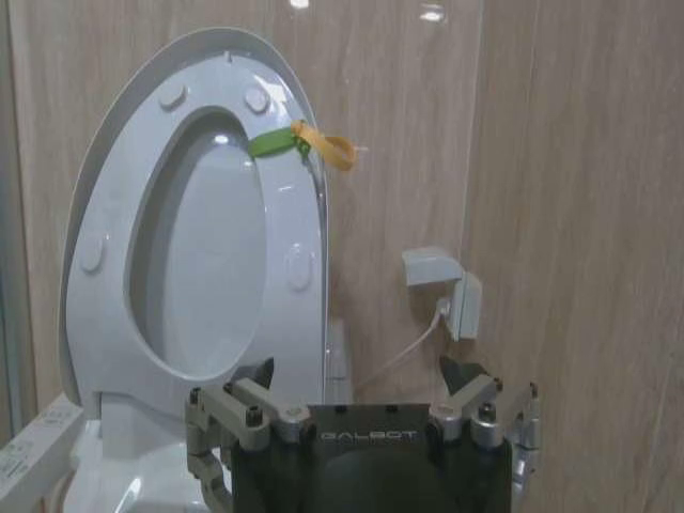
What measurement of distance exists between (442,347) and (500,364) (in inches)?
10.32

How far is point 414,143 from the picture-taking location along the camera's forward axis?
799mm

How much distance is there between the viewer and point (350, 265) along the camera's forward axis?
0.84 metres

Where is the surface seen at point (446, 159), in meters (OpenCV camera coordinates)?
(0.233, -0.178, 0.801)

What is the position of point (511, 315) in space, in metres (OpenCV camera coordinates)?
(0.269, 0.065, 0.561)

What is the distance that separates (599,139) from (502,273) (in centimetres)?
24.5

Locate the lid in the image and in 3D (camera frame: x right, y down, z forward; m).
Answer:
[208,258], at (-0.220, -0.005, 0.554)

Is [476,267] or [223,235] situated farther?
[476,267]

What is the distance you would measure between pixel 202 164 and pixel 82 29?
50.7cm

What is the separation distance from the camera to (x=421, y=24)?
760 millimetres

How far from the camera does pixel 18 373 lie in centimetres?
86.8

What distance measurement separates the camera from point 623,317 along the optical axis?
1.112 ft

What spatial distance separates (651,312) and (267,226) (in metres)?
0.43

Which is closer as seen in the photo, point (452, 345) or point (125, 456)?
point (125, 456)

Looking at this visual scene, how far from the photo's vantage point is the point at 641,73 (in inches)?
13.38

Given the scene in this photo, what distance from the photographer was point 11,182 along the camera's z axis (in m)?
0.82

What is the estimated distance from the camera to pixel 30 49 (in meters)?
0.79

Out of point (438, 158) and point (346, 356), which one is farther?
point (438, 158)
